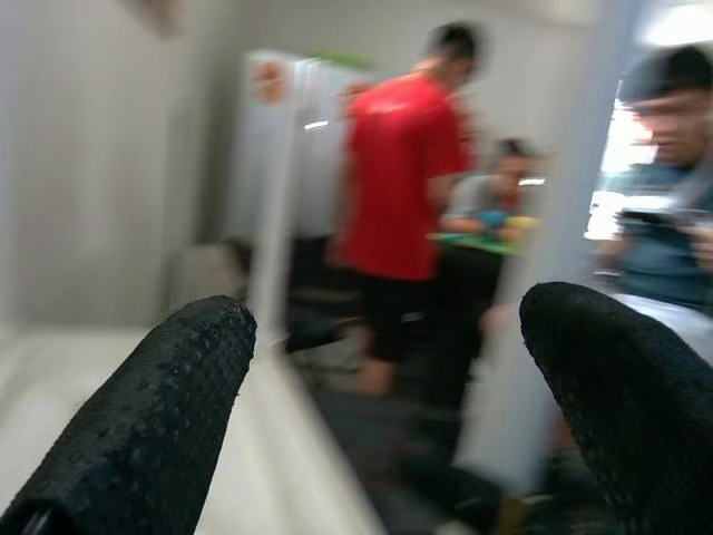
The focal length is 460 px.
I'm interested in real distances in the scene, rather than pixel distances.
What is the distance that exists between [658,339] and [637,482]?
2.1 centimetres

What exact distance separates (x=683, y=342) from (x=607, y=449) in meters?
0.021

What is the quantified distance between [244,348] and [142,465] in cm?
3.7

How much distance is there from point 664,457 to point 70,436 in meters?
0.078

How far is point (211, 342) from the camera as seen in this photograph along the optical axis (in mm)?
77

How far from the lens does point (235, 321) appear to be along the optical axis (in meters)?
0.090

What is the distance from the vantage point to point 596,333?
0.256 ft

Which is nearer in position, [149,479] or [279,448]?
[149,479]

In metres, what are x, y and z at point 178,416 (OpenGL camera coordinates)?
(-0.026, -0.021, -0.064)

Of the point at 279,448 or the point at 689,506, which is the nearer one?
the point at 689,506

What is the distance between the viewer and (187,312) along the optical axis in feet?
0.276

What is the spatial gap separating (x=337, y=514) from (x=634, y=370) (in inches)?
16.73

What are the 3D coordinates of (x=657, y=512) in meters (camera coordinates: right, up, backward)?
(0.041, -0.034, -0.062)

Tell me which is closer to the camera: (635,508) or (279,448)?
(635,508)

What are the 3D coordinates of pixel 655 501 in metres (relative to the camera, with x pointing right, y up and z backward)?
(0.041, -0.032, -0.062)

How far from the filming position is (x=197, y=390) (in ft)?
0.231

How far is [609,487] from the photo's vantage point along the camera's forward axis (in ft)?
0.230

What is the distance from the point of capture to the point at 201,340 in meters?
0.075

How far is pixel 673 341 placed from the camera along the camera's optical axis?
6.9 centimetres

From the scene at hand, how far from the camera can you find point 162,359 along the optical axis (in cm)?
6.8

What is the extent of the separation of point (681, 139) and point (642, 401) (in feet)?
3.582
